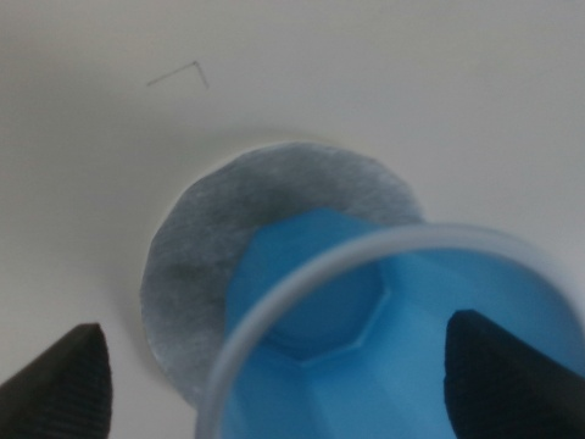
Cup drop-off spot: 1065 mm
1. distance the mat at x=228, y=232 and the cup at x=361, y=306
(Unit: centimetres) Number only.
5.4
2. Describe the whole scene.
A translucent blue cup-like container with a pale rim is seen close up, over a round grey patch on a light surface. Two dark gripper tips show at the lower edges of the view. A small dark corner-shaped mark is on the surface at the upper left.
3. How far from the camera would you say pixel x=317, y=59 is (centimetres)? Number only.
16.7
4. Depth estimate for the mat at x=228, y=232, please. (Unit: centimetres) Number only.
17.0
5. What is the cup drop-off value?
The cup drop-off value is 1065 mm.
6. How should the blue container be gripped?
Gently, by its sides.
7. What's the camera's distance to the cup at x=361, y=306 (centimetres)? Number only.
18.8
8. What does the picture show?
It shows a blue cup-like container between dark gripper tips, above a grey circle on a pale surface.
